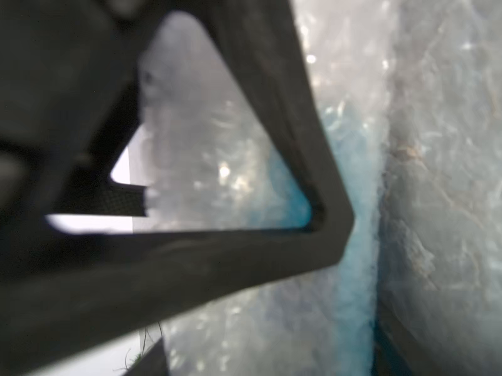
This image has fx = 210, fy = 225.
### Would the gripper have to move left or right to meet the wine bottle at (355, 325)?
right

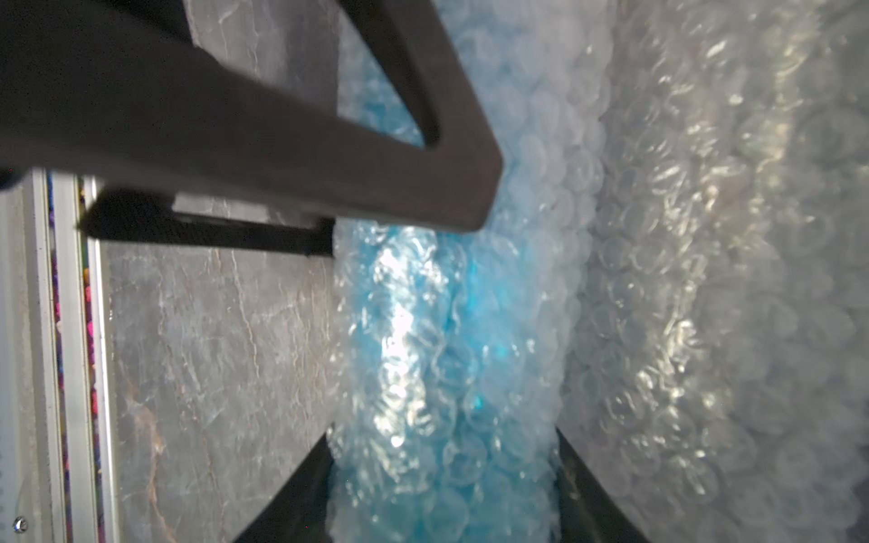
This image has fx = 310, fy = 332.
### Would the gripper have to move left or right to meet the bubble wrap at (705, 282)?
right

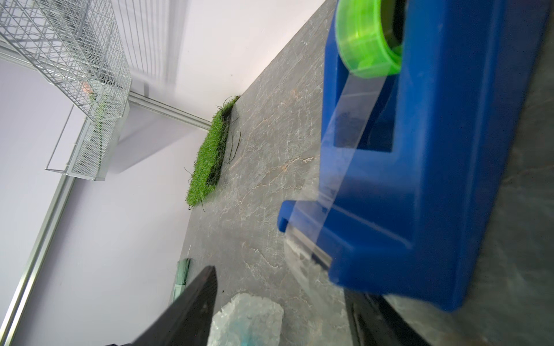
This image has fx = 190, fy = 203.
### Would the gripper have to move left or right to meet the green roll at (369, 38)?
right

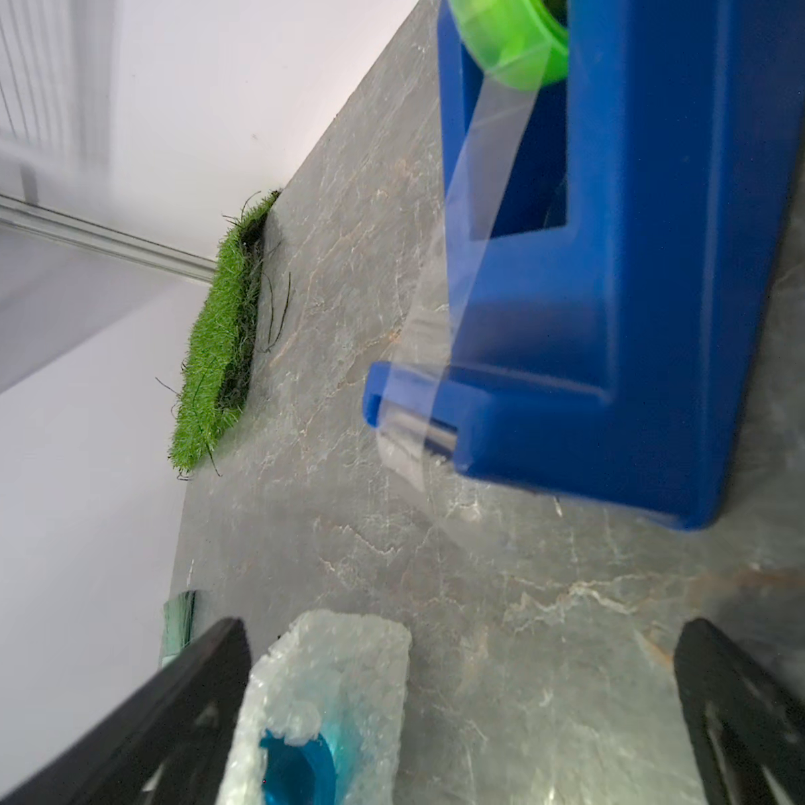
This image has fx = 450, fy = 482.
### Would the gripper have to move left or right to meet the blue tape dispenser at (613, 313)?
right

